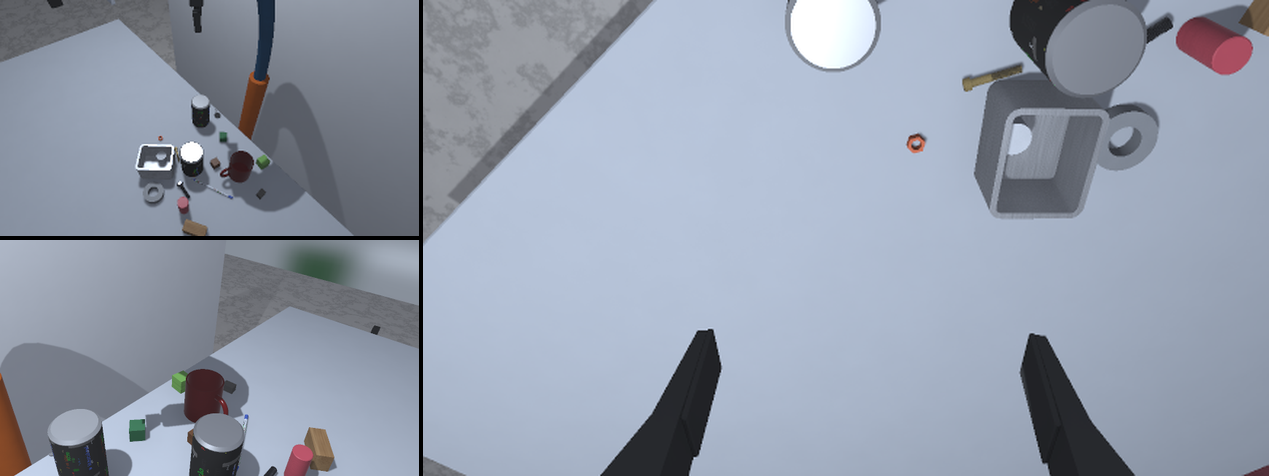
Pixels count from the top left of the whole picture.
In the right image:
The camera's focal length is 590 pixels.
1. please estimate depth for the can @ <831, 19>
Around 0.394 metres.
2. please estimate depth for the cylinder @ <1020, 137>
Around 0.543 metres.
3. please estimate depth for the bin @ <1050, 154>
Around 0.592 metres.
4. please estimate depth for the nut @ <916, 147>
Around 0.582 metres.
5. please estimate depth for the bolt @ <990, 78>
Around 0.536 metres.
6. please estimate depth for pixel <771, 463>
Around 0.879 metres.
